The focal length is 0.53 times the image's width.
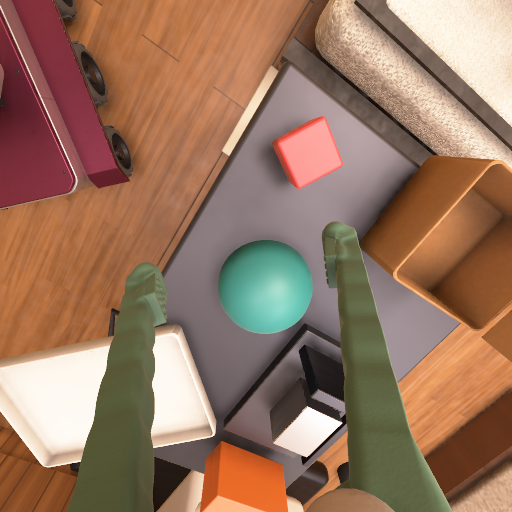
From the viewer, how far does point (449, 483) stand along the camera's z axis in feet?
5.111

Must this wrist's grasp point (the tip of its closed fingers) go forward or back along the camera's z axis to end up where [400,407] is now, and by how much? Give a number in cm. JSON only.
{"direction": "back", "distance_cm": 11.3}

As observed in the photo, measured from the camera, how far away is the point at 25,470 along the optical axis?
4.592 ft

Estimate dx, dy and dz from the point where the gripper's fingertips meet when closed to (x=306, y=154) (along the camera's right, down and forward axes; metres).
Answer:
(0.055, -0.097, 0.091)

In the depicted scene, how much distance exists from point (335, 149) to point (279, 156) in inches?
2.18

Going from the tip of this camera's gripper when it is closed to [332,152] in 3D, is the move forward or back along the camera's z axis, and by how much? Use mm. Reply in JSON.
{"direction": "forward", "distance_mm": 91}

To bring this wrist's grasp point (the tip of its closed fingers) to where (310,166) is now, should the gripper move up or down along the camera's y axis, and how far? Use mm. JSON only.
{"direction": "up", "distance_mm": 87}

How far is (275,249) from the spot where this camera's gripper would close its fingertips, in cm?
15.7

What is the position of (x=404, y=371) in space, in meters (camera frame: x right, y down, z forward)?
(0.228, 0.177, 0.436)

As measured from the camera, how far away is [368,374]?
0.228ft

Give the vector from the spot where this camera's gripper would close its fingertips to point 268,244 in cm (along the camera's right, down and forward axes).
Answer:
(2.3, -1.6, 16.1)

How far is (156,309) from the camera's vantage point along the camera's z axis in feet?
0.454

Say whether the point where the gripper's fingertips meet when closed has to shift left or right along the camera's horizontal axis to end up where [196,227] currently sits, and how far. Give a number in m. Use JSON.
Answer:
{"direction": "left", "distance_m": 0.063}

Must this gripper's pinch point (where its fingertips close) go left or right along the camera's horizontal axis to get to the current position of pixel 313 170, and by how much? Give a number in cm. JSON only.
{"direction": "right", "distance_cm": 6.3}

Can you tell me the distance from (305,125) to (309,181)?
0.050 m

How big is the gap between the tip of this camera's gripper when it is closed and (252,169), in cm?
17.3

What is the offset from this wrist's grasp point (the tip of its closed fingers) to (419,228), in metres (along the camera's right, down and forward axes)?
(0.163, -0.028, 0.095)

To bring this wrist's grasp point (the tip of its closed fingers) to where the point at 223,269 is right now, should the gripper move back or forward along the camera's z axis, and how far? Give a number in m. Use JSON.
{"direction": "forward", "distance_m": 0.168}

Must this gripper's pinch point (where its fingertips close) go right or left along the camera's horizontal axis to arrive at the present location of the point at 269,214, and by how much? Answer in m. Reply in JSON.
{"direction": "right", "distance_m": 0.024}

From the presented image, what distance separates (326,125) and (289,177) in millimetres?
59
